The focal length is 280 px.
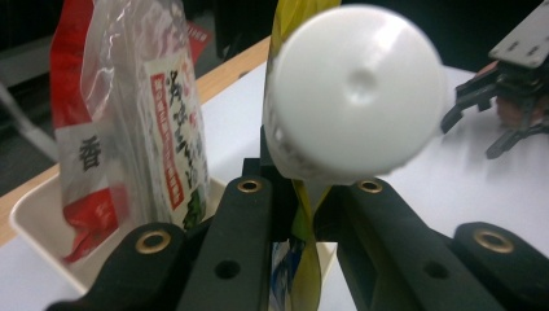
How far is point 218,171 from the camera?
0.37m

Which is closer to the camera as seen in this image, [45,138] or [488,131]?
[488,131]

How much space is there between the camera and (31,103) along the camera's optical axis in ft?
5.20

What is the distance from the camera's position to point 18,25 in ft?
4.47

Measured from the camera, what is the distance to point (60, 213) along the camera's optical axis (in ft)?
0.80

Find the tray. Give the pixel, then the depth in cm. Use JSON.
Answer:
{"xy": [39, 219], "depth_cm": 23.1}

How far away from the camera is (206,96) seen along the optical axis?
53.1 centimetres

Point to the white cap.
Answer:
(352, 91)

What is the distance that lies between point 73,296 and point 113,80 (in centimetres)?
25.7

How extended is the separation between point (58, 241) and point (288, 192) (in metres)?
0.24

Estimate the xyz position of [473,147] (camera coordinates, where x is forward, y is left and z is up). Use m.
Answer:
(0.419, -0.298, 0.013)

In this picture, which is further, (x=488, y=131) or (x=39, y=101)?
(x=39, y=101)

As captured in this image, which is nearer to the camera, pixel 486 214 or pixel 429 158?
pixel 486 214

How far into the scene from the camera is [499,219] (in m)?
0.33

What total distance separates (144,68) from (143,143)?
33mm

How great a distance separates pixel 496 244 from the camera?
0.199 feet

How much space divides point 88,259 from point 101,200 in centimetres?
4.7

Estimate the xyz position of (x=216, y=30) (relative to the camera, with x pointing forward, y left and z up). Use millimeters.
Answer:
(1578, 325, 706)

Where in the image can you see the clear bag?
(130, 130)

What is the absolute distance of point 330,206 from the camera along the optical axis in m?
0.09
